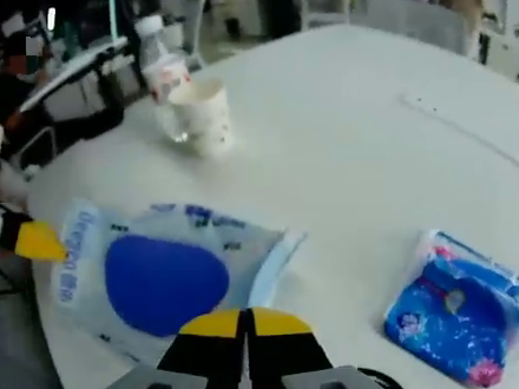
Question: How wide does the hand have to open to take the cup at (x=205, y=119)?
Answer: 2.3 inches

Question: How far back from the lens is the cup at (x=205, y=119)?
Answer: 10.3 inches

